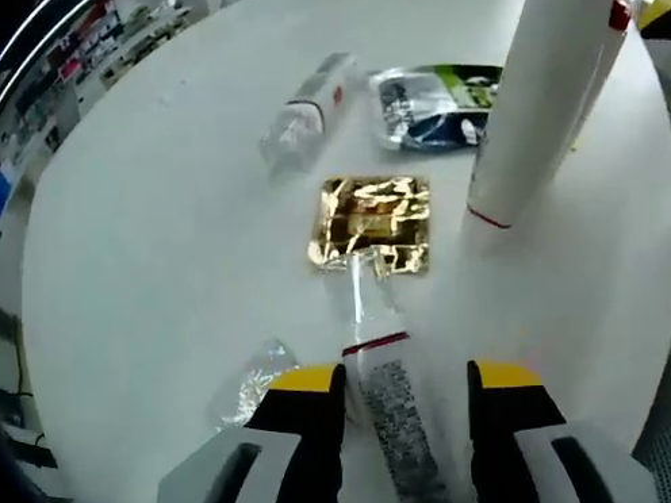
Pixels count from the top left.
Could you tell me how far apart the gold sachet at pixel column 369, row 223 and the tall white tube at pixel column 544, row 58 really are? Tell me briefly.
Answer: roughly 0.124 metres
Next, the distance between the white round table at pixel column 153, row 234 and the black-green sachet at pixel column 436, row 107. Tell me briefly.
Answer: Around 0.242 metres.
From the camera's point of view, is the small white tube at pixel column 309, row 125 more than 0.088 metres away? (yes/no)
Answer: Yes
depth of the black-green sachet at pixel column 436, row 107
Tell me briefly.
Answer: 0.188 metres or so.
How far is the spot at column 575, row 356 away from the small white tube at pixel column 309, row 125? Answer in a sentence.
Answer: That's roughly 0.215 metres.
Of the two, the spot at column 260, row 317 and the tall white tube at pixel column 544, row 58, which is closest to the camera? Answer in a sentence.
Answer: It looks like the tall white tube at pixel column 544, row 58 is nearer.
